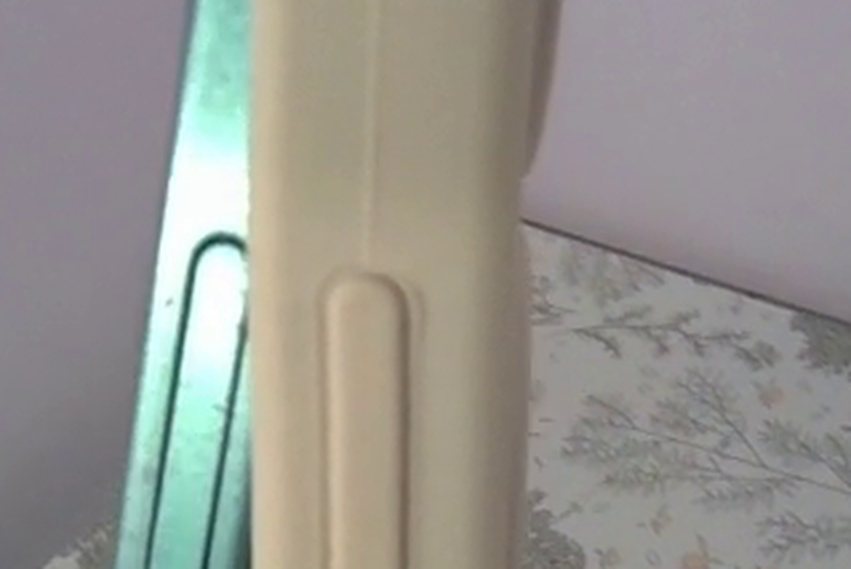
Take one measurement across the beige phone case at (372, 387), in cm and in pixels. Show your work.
Physical size ~ 1.2 cm
Edges: (253, 387), (527, 389)
Apparent size = sqrt((527 - 253)**2 + (389 - 387)**2) = 274 px
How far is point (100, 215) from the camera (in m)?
0.645
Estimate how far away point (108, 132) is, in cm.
63.1
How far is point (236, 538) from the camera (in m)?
0.062
